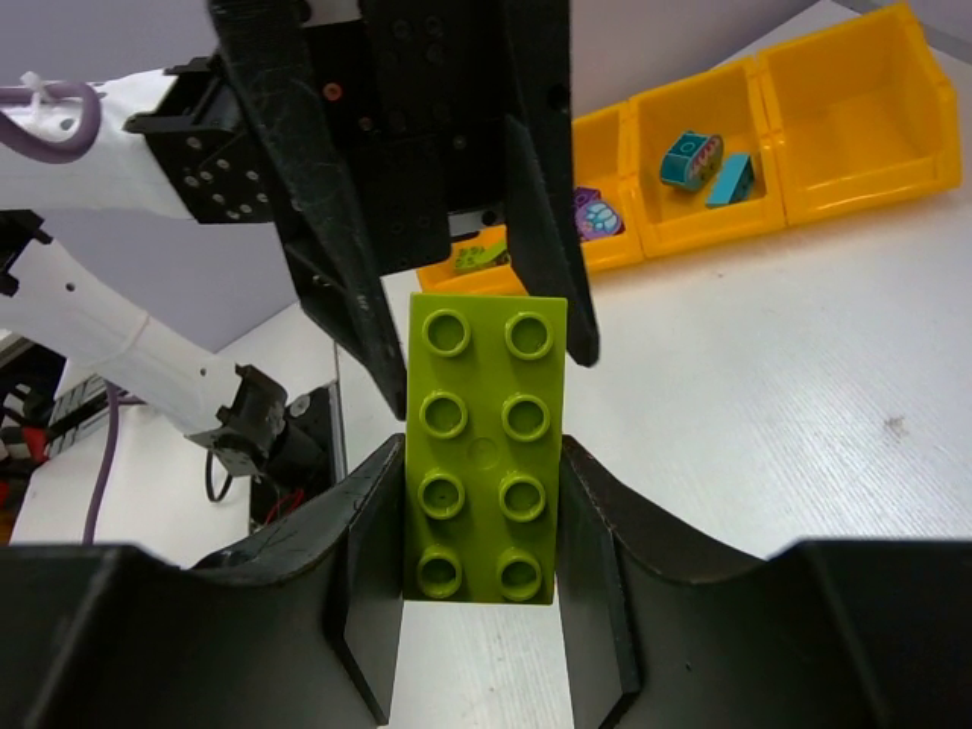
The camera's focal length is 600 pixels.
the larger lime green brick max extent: 6.0 cm
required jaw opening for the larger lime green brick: 3.0 cm
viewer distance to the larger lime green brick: 11.7 cm
